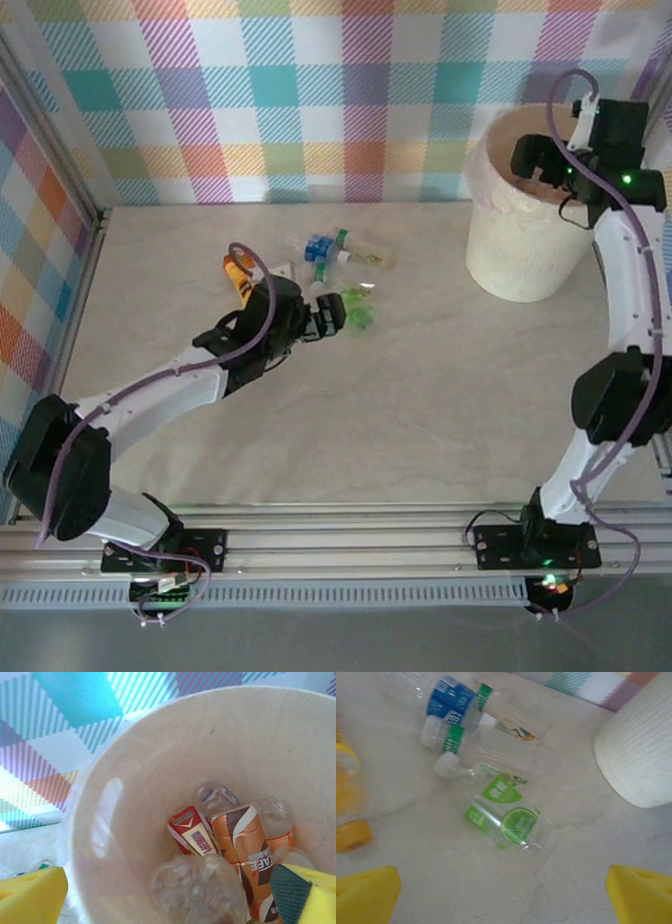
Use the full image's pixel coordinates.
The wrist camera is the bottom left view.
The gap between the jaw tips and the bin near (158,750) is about 19 centimetres.
